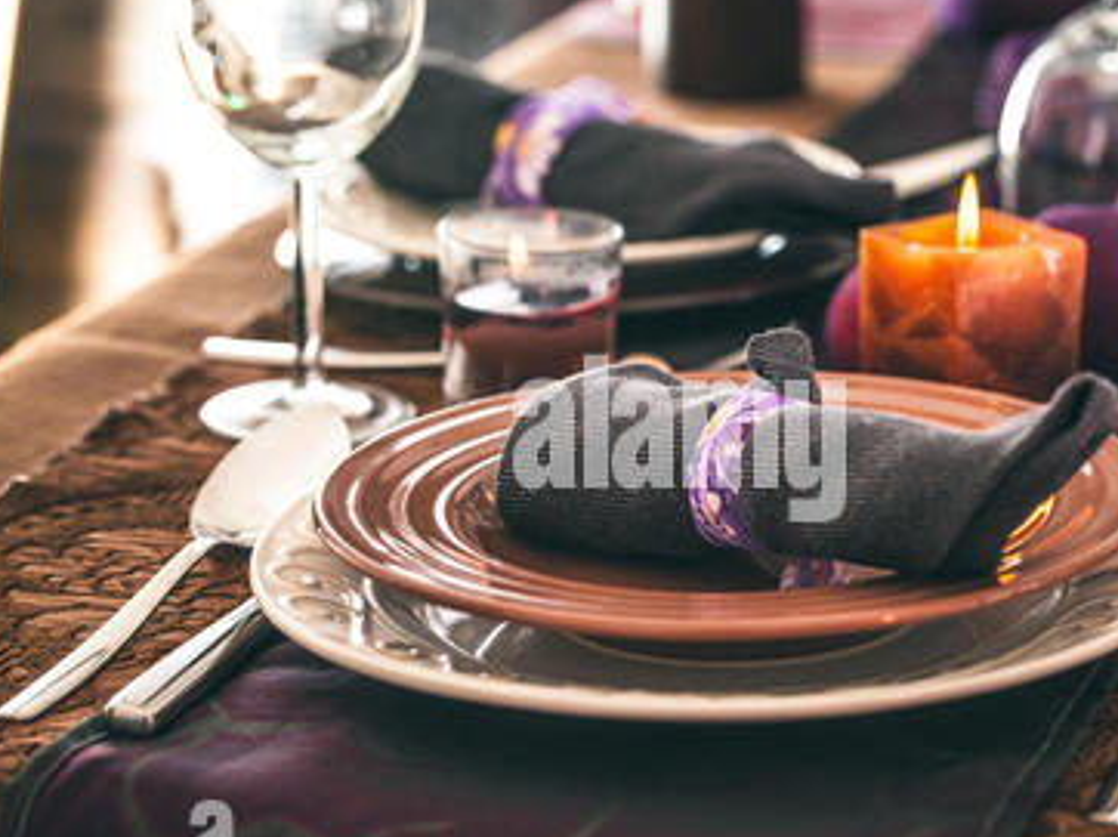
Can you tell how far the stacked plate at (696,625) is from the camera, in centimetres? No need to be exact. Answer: 78 cm
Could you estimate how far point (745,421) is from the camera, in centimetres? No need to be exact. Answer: 83 cm
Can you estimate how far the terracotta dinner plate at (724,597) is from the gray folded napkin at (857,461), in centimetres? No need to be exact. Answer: 5 cm
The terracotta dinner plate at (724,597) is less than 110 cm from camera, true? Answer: Yep
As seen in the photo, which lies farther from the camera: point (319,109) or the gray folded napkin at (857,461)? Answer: Point (319,109)
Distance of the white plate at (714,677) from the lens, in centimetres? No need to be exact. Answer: 81 cm
